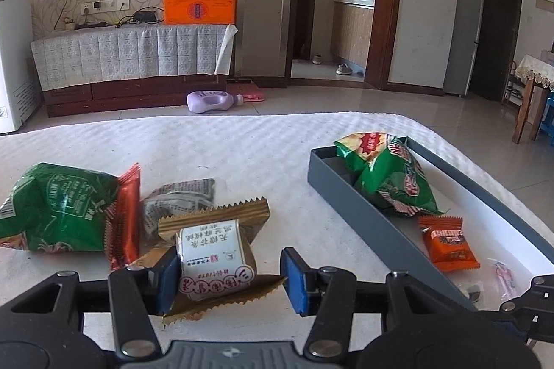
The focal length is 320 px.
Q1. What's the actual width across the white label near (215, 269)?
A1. That'd be about 25 mm.

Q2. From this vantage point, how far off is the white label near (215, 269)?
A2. The white label near (215, 269) sits about 123 mm away.

